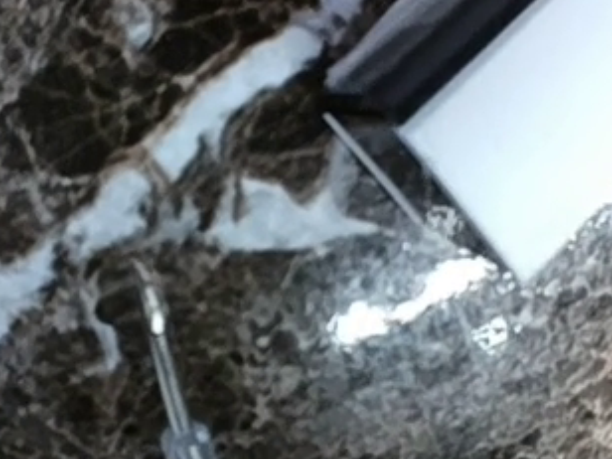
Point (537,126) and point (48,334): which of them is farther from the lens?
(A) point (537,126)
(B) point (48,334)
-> B
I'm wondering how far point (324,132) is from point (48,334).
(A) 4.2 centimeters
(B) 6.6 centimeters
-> A
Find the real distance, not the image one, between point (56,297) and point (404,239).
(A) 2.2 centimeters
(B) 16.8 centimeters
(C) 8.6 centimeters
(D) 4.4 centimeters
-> D
